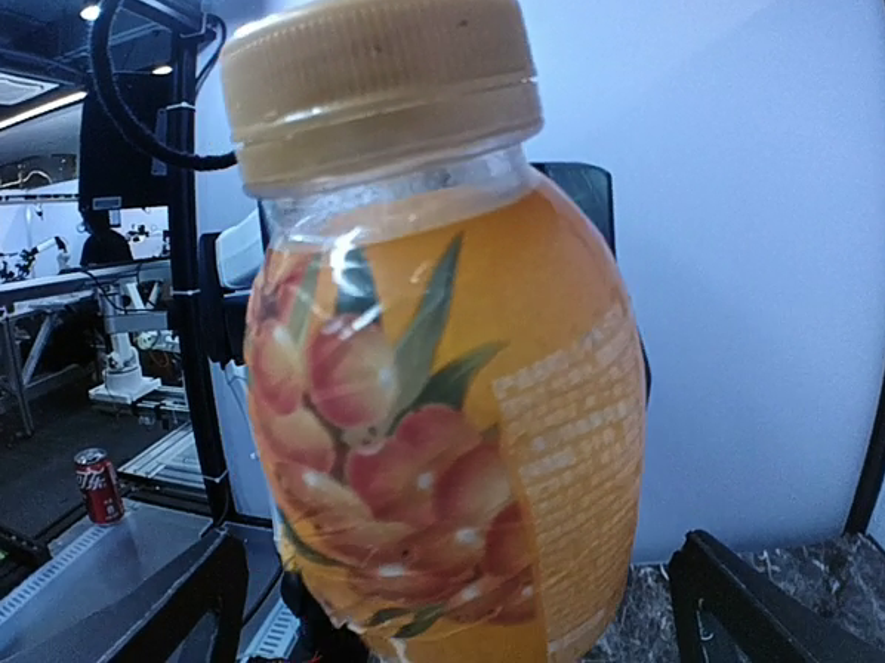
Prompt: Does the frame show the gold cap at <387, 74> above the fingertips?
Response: Yes

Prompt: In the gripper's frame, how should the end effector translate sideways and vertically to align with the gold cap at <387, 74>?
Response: Left by 1.1 cm, up by 8.9 cm

